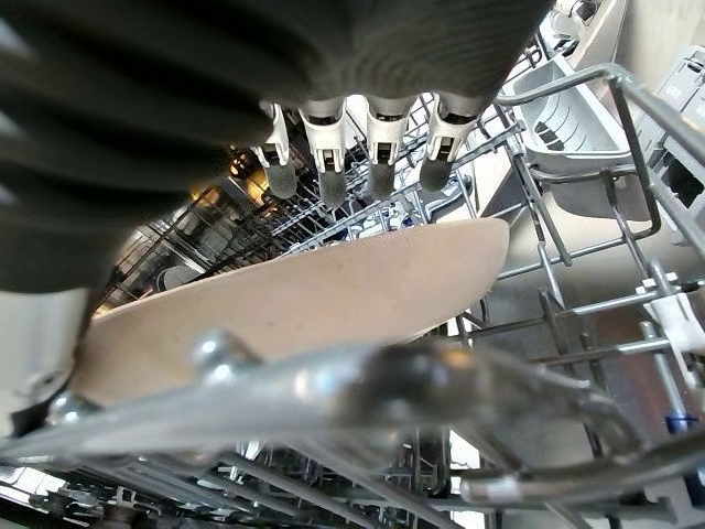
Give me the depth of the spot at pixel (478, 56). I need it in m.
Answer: 0.071 m
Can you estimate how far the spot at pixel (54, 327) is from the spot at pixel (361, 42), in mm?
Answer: 76 mm
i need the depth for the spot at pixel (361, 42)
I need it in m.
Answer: 0.061 m
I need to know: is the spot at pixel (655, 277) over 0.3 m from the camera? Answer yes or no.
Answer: No
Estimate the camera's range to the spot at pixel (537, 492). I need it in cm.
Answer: 7.5 cm
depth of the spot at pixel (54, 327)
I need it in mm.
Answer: 64 mm
